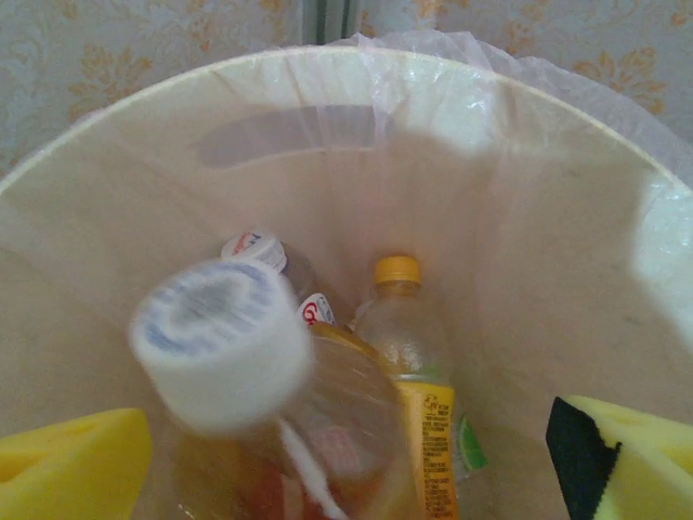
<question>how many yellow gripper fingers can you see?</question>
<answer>there are two, one on each side at the bottom.</answer>
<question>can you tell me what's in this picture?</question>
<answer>it's a view down into a lined bin holding several plastic bottles, with yellow gripper tips poking in from both sides and a patterned wall behind.</answer>
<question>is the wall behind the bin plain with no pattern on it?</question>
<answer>no, the wall has a floral pattern in yellowish orange.</answer>
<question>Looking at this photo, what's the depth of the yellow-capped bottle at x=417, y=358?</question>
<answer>Around 244 mm</answer>
